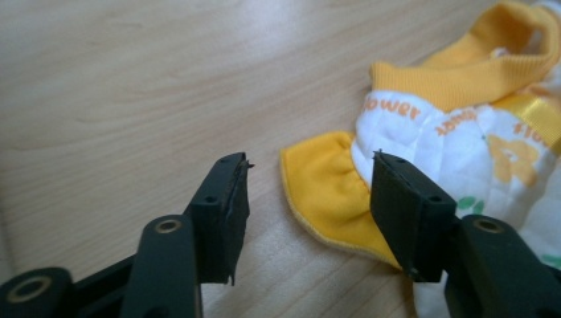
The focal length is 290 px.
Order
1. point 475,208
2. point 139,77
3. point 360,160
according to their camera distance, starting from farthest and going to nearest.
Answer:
point 139,77, point 360,160, point 475,208

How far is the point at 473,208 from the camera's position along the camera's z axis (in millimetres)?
105

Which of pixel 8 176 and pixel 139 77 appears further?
pixel 139 77

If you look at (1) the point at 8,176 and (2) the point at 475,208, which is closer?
(2) the point at 475,208

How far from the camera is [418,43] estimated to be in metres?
0.18

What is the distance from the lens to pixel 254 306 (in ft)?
0.36

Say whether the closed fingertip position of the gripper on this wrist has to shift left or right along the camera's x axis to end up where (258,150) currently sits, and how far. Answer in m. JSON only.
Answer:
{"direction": "left", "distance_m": 0.020}

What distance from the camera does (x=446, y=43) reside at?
0.605 ft

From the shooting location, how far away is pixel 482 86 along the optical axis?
14.3cm

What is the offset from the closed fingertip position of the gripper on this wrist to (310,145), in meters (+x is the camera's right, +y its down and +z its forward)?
(0.004, -0.014, 0.022)

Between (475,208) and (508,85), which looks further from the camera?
(508,85)

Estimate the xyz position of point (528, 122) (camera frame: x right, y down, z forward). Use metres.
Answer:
(0.117, -0.017, 0.134)

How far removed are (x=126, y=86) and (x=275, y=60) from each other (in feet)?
0.28

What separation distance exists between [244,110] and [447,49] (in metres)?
0.12

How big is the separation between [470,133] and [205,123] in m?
0.12

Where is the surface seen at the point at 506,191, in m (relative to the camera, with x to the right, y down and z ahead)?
(0.091, 0.013, 0.115)

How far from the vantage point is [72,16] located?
181 mm

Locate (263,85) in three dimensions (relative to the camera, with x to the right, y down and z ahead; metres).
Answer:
(-0.009, -0.041, 0.161)

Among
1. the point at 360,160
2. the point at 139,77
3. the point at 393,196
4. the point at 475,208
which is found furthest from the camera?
the point at 139,77

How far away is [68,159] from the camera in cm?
13.5

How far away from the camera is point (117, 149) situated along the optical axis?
0.456 ft

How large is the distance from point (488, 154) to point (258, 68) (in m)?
0.12

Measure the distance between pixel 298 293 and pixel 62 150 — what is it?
0.13 metres

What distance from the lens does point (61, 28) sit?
175 mm

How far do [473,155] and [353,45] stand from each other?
0.324 ft

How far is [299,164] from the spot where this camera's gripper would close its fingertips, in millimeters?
17

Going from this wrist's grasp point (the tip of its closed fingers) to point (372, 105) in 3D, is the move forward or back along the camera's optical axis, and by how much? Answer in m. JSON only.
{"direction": "forward", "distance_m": 0.023}
